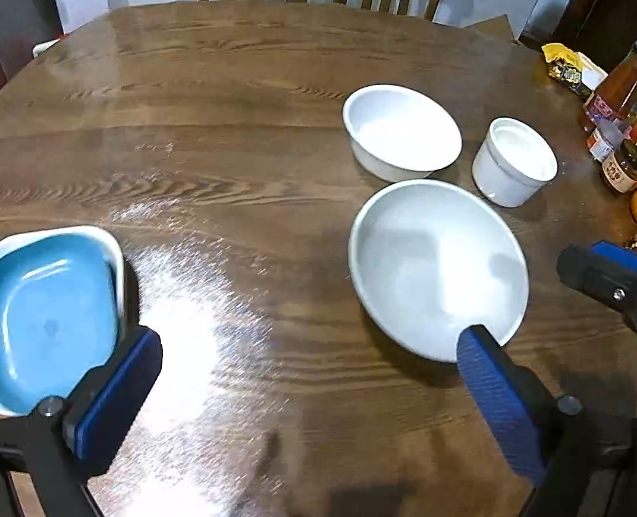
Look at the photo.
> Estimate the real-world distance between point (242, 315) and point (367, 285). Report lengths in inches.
around 3.6in
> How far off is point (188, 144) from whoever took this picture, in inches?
around 12.7in
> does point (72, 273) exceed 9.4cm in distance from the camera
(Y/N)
Y
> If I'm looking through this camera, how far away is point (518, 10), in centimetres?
around 113.8cm
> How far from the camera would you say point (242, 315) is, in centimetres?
around 25.8cm
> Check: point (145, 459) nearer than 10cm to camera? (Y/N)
N
